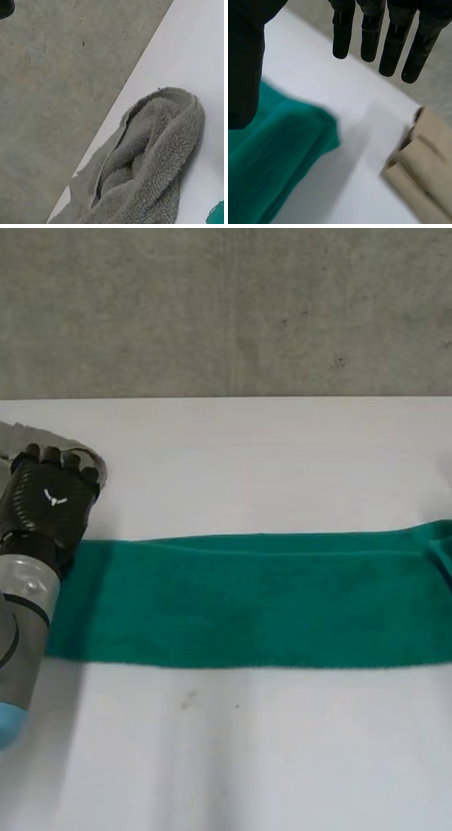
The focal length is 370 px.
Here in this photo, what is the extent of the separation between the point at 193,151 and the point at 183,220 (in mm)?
63

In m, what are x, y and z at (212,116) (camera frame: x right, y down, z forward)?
(0.091, 0.004, 0.330)

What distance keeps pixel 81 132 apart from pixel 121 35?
18.8 cm

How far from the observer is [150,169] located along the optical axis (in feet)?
1.036

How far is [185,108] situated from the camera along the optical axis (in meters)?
0.346

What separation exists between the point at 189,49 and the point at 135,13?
21.4 cm

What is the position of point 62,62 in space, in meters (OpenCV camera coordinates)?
(-0.084, -0.086, 0.639)

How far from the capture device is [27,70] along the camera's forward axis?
0.632 metres

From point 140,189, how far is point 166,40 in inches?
12.25

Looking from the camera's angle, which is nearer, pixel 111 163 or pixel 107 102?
pixel 111 163

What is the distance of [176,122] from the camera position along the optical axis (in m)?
0.320

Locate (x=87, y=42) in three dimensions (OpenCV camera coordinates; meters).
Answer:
(-0.041, -0.120, 0.638)

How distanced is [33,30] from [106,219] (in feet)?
1.238

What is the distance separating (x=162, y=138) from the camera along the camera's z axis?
32.4cm

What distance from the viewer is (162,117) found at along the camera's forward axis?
357 millimetres

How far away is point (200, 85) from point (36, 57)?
1.114 feet

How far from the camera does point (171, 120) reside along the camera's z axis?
34.1 cm

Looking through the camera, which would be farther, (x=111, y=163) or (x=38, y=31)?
(x=38, y=31)

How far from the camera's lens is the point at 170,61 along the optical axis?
49.9 centimetres

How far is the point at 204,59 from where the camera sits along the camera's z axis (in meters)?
0.401
